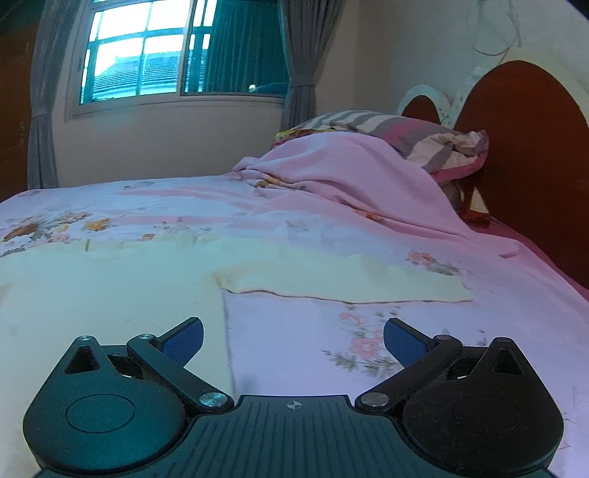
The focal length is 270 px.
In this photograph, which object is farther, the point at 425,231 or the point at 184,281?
the point at 425,231

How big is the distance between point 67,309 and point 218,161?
1.634 meters

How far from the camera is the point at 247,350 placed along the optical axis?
0.774 ft

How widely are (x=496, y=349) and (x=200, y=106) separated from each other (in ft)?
6.251

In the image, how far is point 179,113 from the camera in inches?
59.65

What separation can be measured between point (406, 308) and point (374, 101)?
159.7 cm

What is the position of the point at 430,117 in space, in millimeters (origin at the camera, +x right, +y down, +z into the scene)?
(575, -577, 956)

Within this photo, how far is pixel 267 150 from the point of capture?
1760 millimetres

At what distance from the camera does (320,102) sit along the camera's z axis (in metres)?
1.707

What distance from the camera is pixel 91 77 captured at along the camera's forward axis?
4.136 feet

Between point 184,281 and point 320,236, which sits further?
point 320,236

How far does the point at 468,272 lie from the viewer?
1.433 ft

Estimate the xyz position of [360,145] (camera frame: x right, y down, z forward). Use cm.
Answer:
(16.8, -27.6, 64.8)

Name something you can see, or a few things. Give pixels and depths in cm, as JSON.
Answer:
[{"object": "floral bedsheet", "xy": [295, 349], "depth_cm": 24.4}, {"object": "striped pillow", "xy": [405, 136], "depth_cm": 65.4}]

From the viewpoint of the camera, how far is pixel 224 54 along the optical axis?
60.27 inches

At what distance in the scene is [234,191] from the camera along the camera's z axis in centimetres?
79.4

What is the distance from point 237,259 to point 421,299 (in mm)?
267

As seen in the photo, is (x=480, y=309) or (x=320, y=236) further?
(x=320, y=236)
